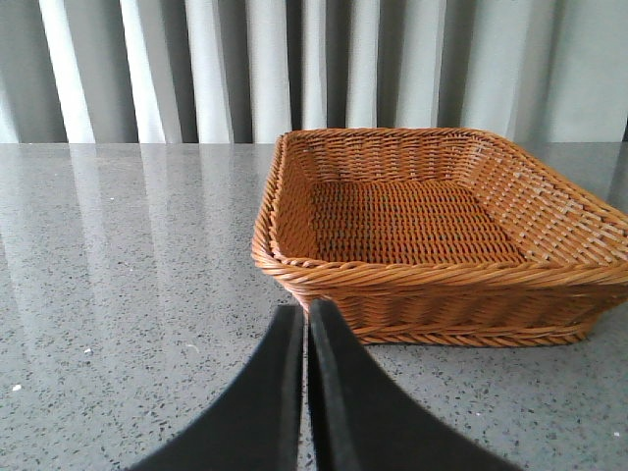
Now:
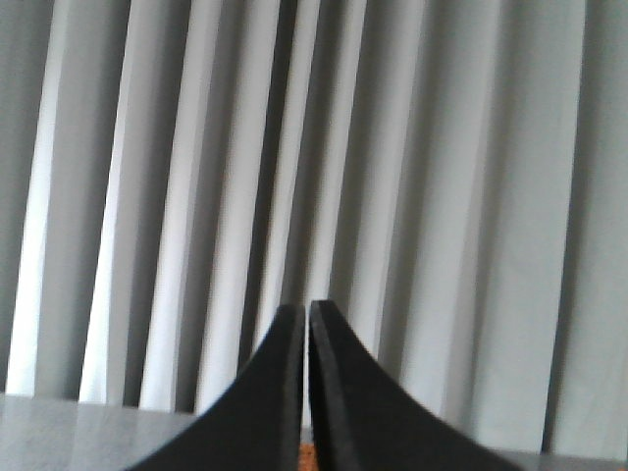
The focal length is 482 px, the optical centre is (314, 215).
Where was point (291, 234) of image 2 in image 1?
out of view
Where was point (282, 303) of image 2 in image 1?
[326, 13]
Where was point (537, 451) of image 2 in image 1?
[619, 138]
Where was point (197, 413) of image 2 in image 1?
[258, 144]
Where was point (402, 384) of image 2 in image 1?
[469, 87]
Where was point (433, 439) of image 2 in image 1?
on the gripper
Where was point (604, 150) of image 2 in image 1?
out of view
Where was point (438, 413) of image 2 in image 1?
[509, 113]
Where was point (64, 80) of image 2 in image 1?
out of view
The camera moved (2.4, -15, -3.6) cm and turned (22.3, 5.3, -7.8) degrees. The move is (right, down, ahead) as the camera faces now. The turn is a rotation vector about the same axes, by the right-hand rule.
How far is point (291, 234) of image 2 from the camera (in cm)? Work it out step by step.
Same point in image 1: out of view, so can't triangulate
Depth by eye: about 79.5 cm
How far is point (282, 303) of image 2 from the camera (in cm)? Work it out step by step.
Same point in image 1: (326, 13)
Lens distortion: small
Without the rotation = (326, 13) rotated by (-22.3, -5.3, 7.8) degrees = (295, 211)
Shift in y = 211 - 303 = -92 px
Pixels from centre = 211 - 215 = -4 px
Depth = (focal length * move down - pixels from centre * move ahead) / shift = (482 * (-15) - (-4) * (-3.6)) / (-92) = (-7230 - 14.4) / (-92) = -7244.4 / (-92) = 78.7 cm
